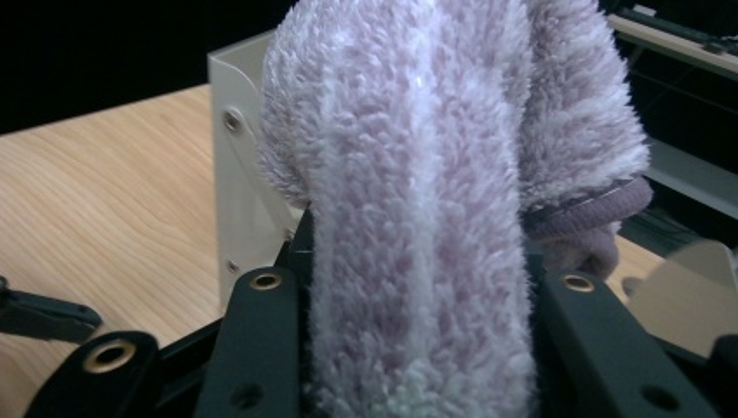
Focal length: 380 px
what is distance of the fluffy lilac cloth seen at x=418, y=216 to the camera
6.2 cm

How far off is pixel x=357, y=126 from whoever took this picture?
6.7 cm

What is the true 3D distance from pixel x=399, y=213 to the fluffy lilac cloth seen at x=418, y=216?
0.3 cm

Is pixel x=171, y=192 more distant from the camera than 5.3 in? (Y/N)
Y

